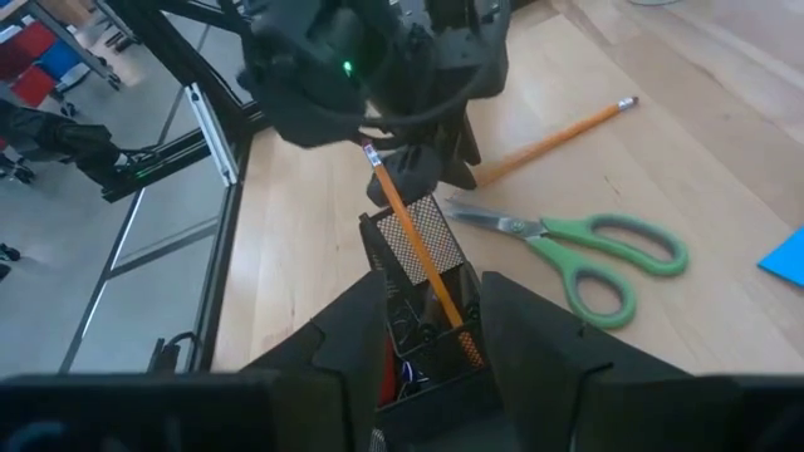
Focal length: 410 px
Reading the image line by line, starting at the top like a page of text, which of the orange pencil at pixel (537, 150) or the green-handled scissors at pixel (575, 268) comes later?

the green-handled scissors

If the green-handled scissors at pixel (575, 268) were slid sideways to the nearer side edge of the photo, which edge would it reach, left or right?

right

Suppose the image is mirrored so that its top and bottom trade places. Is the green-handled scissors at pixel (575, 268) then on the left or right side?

right

